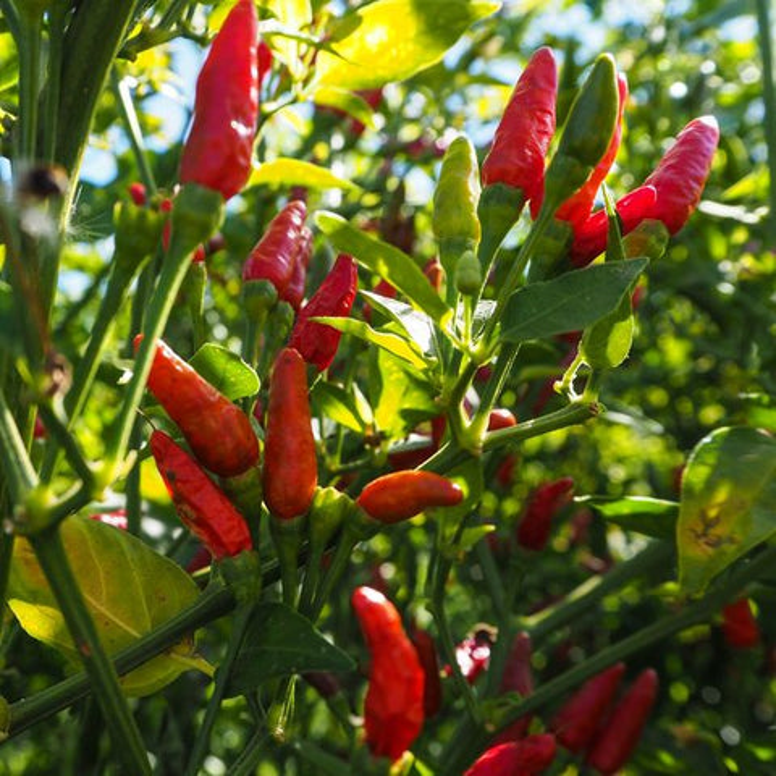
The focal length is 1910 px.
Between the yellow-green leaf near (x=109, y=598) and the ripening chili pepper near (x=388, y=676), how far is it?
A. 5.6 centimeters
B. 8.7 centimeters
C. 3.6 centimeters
A

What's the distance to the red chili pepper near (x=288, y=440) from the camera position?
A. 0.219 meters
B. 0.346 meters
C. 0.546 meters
B

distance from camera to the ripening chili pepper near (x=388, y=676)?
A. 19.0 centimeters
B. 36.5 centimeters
B

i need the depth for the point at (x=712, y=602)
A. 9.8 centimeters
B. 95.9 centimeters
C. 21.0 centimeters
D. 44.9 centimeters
D

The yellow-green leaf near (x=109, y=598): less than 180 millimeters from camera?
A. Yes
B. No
B

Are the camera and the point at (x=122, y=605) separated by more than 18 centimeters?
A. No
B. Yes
B

